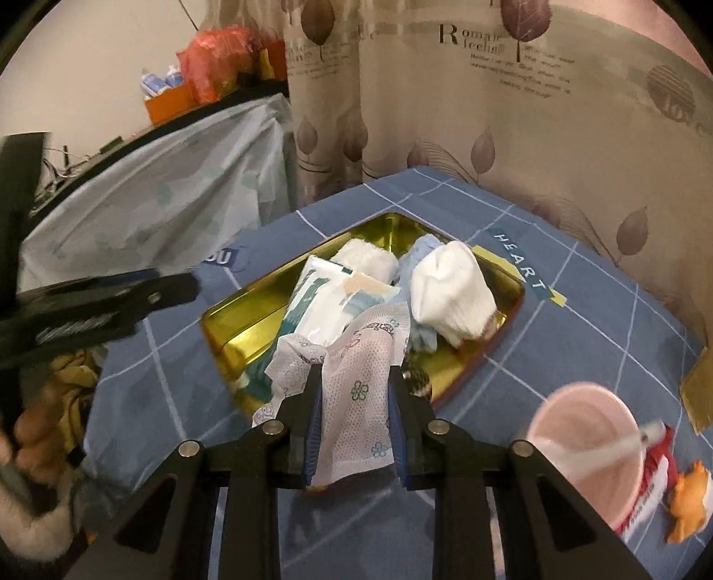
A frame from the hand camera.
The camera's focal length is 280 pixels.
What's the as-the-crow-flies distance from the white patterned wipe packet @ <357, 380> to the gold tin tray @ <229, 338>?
About 17.8 centimeters

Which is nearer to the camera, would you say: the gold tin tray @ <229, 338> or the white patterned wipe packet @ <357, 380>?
The white patterned wipe packet

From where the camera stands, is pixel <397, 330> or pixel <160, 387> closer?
Pixel <397, 330>

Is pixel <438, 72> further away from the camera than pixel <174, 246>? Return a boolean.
False

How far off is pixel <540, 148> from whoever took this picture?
About 31.6 centimeters

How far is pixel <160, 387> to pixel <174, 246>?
About 55.9 centimeters

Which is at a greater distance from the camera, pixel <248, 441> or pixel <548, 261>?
Pixel <548, 261>

